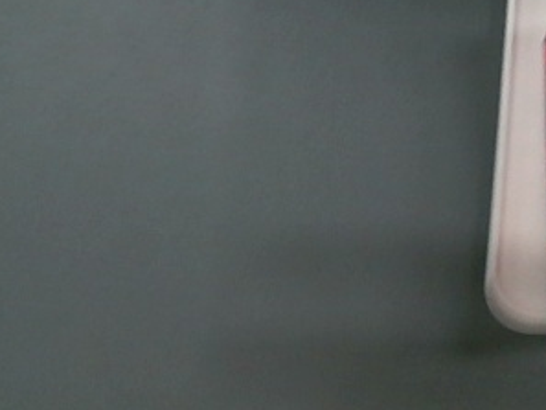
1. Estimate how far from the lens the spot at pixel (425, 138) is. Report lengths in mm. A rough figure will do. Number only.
491
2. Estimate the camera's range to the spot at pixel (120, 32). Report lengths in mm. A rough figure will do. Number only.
482
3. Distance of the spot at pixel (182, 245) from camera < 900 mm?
yes
